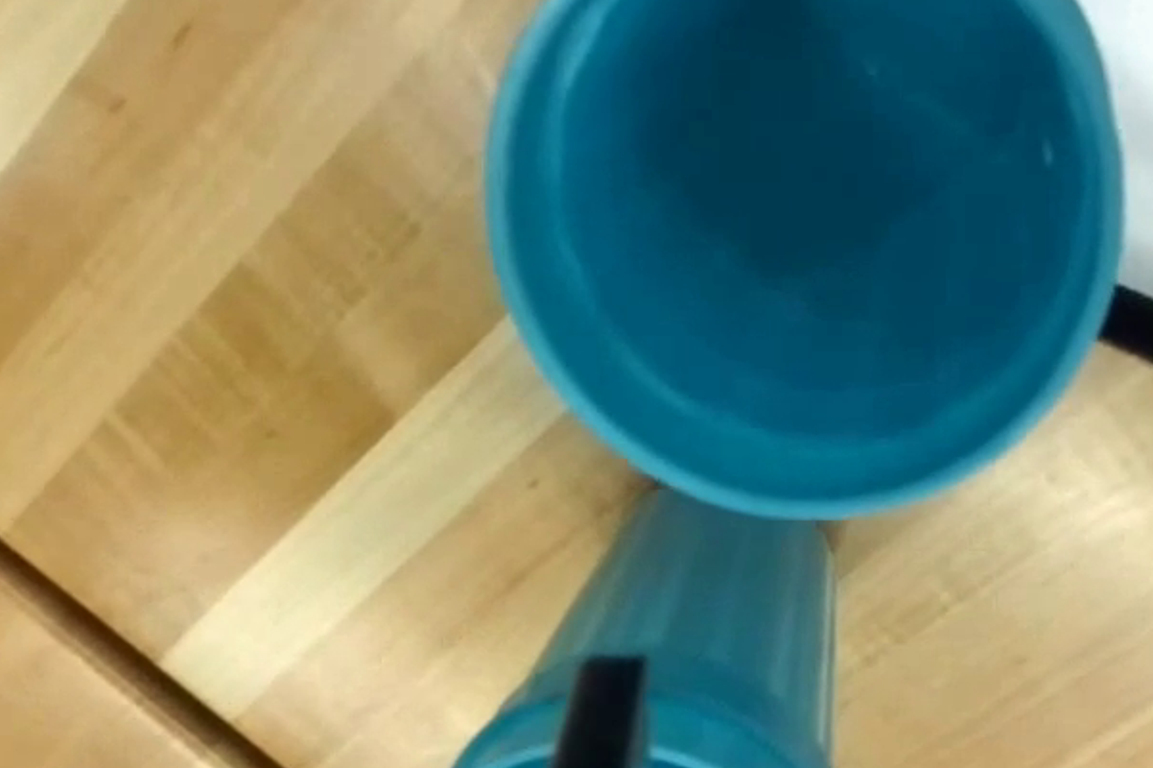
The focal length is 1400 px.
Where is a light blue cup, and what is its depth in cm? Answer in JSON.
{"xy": [768, 361], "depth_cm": 20.7}
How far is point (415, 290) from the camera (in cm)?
32.8
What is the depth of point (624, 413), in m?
0.180
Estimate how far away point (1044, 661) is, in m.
0.359
